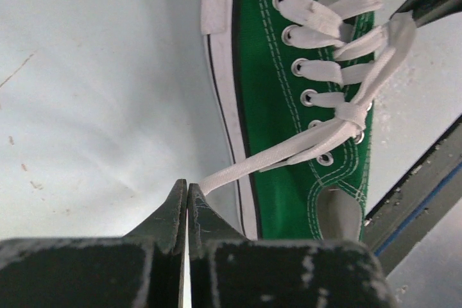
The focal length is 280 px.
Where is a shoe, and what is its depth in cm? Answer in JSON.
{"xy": [298, 76], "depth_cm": 14.6}
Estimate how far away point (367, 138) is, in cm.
15.1
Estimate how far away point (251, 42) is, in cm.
14.2
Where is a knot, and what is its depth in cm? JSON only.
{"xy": [351, 112], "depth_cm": 13.6}
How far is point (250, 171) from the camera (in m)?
0.148
